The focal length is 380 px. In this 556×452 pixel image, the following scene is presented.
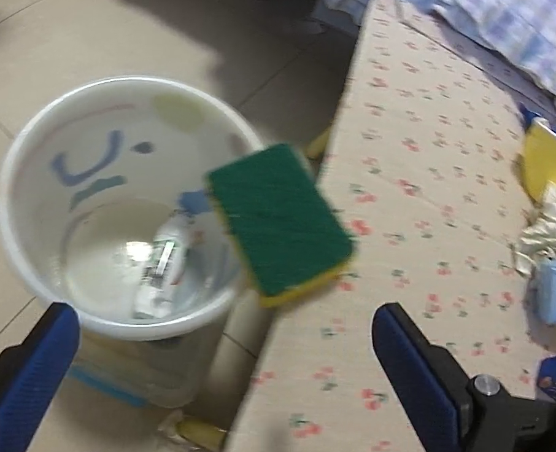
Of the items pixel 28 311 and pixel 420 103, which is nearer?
pixel 420 103

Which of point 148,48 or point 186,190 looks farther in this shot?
point 148,48

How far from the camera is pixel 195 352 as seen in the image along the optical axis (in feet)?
1.197

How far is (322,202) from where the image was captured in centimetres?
21.5

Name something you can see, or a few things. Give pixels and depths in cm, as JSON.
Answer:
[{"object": "sponge", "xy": [280, 225], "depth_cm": 20.7}, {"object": "table", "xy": [418, 163], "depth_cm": 29.5}, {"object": "small bottle", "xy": [163, 264], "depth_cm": 34.5}, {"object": "white bin", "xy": [19, 193], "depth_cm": 20.4}]

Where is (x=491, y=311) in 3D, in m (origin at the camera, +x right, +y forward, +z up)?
(0.171, 0.259, -0.068)

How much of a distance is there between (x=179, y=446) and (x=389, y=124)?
0.443 m

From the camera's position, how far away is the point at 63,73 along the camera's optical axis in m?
0.590

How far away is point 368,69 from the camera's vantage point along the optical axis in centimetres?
32.9

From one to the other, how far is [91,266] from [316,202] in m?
0.270

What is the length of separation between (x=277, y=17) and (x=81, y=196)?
71.9 cm

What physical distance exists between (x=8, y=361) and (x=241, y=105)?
65.6cm

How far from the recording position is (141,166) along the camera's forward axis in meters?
0.345

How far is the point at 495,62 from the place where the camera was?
0.415 m

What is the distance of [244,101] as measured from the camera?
0.679 meters

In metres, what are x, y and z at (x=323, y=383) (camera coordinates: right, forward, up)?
(0.027, 0.201, -0.089)

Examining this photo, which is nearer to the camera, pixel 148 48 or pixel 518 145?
pixel 518 145

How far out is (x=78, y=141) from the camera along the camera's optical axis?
0.879 feet
